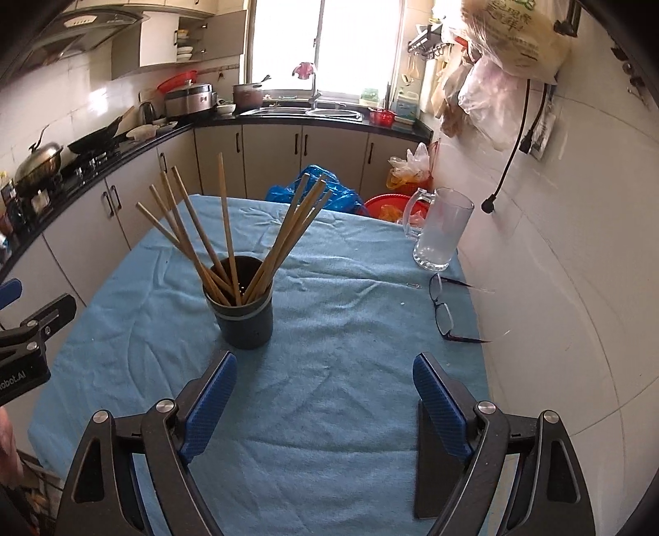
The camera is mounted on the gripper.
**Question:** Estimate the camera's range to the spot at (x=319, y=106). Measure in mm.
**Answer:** 1452mm.

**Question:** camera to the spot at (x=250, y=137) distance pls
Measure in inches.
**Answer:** 49.6in.

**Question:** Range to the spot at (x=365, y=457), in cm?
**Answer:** 23.7cm.

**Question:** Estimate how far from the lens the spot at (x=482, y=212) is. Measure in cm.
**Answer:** 60.6cm.

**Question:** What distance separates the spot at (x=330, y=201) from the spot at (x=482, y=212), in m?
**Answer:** 0.456m.

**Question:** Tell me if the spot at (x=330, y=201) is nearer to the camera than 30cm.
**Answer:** No.

